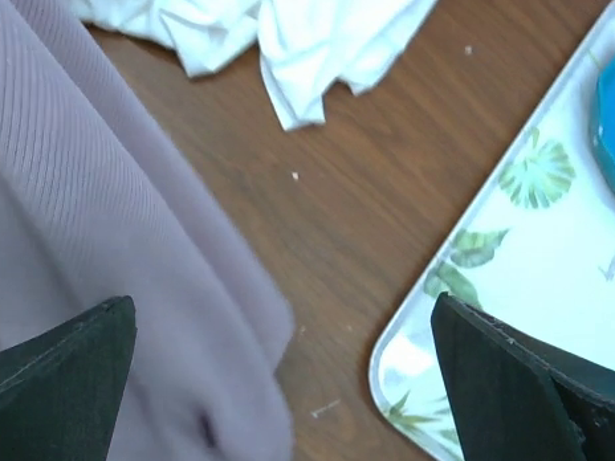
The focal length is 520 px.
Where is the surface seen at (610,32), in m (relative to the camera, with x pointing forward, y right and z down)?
(0.476, 0.270, -0.177)

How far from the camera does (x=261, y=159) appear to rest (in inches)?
16.59

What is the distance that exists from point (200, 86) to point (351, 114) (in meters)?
0.13

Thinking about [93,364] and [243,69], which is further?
[243,69]

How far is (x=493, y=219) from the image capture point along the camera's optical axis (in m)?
0.43

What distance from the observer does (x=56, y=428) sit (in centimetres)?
9.6

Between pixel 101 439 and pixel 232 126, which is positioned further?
pixel 232 126

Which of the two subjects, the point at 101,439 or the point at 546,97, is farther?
the point at 546,97

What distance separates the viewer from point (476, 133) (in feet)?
1.48

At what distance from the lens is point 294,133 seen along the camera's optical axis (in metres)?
0.43

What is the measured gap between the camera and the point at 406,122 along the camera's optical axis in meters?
0.44

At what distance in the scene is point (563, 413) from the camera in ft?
0.26

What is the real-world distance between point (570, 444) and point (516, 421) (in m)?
0.02

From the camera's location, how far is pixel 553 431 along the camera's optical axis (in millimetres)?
83

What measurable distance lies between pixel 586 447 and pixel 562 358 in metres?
0.03

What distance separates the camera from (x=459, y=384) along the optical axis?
128 mm

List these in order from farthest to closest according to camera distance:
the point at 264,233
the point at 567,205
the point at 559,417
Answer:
the point at 567,205 → the point at 264,233 → the point at 559,417

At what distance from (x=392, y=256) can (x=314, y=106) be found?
0.441 ft

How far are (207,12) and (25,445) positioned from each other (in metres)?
0.38

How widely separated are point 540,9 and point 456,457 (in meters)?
0.40

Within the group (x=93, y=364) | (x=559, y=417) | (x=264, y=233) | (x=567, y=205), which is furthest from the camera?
(x=567, y=205)

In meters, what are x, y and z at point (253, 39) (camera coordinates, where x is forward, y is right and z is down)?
(0.422, -0.044, -0.154)

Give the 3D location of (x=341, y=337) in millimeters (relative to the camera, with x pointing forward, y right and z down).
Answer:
(401, 26, 82)
